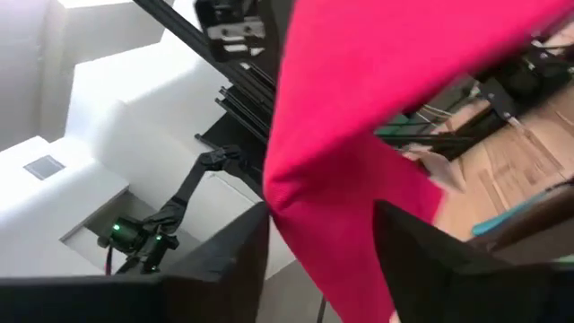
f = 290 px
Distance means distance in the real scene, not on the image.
Measure the straight-line distance from the point at [192, 126] to the point at [253, 55]. 11.2 feet.
closer to camera: the point at [265, 94] or the point at [192, 126]? The point at [265, 94].
In this picture, how far from the camera is the point at [100, 194]? 11.6 feet.
What's the z-distance of the point at [102, 139] from the camera? 11.6 feet.
